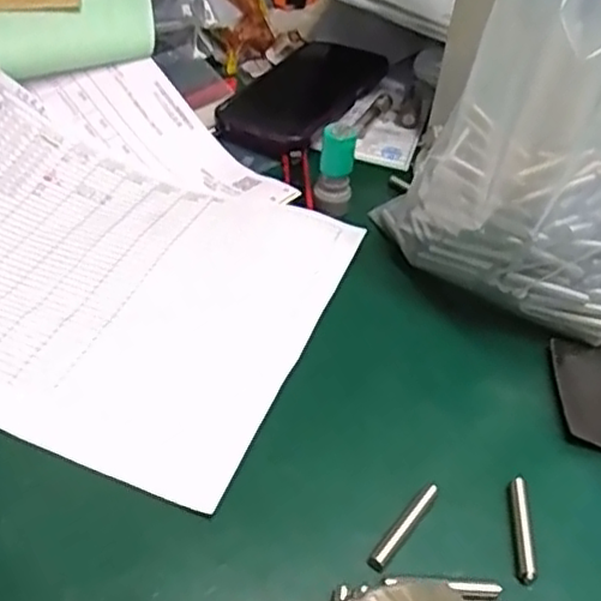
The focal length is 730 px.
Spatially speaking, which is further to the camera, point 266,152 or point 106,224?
point 266,152

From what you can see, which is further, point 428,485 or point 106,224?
point 106,224

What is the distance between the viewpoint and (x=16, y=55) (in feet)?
1.585

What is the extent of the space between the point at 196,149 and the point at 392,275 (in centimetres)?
17.5

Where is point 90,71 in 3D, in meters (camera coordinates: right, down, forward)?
(-0.147, -0.161, 0.510)

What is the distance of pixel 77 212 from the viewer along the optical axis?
1.510 feet

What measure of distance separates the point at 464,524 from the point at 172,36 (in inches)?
17.54

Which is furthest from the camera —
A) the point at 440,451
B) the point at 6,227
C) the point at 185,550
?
the point at 6,227

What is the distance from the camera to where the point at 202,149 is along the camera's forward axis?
1.692 ft

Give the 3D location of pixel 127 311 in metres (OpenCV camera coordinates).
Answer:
(-0.095, 0.006, 0.401)

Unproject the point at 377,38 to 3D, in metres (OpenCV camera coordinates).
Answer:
(0.068, -0.232, 0.643)

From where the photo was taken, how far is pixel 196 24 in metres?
0.593

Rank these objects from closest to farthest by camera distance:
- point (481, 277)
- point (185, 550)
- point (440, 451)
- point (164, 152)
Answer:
1. point (185, 550)
2. point (440, 451)
3. point (481, 277)
4. point (164, 152)

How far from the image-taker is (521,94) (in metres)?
0.328

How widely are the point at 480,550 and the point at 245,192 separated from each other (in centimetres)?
27.2

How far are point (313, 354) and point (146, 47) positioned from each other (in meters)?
0.274

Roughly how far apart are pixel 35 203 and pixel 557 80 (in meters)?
0.321

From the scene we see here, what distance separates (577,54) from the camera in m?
0.288

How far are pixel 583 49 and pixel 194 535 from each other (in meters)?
0.259

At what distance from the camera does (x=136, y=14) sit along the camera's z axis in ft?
1.665

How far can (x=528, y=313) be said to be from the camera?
0.403 meters

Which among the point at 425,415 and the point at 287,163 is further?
the point at 287,163

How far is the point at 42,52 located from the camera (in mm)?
491
